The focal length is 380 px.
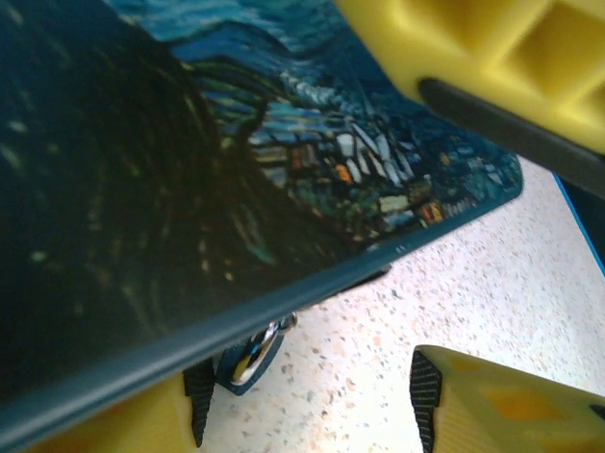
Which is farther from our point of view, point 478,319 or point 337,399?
point 478,319

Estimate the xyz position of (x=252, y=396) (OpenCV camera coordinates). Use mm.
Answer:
(-15, 51, 113)

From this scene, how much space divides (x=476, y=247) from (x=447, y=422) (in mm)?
198

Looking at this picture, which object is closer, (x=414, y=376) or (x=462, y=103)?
(x=462, y=103)

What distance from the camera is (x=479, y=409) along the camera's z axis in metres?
0.061

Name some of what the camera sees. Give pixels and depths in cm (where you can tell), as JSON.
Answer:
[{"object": "thin shackle", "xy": [260, 344]}, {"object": "small padlock", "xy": [248, 360]}, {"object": "painted tin", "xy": [314, 121]}, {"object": "worktop", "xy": [458, 275], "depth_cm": 21.8}]

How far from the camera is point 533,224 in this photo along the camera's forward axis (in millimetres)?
338

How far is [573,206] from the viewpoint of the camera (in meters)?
0.493

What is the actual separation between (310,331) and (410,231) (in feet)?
0.275

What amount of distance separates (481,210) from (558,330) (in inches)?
10.92

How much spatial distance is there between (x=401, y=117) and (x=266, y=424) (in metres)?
0.096

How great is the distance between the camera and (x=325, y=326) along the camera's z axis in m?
0.141

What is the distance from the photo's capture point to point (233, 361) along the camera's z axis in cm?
10.9

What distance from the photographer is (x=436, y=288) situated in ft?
0.650

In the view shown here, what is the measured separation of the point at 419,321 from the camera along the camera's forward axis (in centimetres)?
17.8

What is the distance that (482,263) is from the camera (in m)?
0.243

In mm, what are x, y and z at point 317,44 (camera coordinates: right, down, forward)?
(3, -30, 61)

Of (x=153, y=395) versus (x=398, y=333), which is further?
(x=398, y=333)
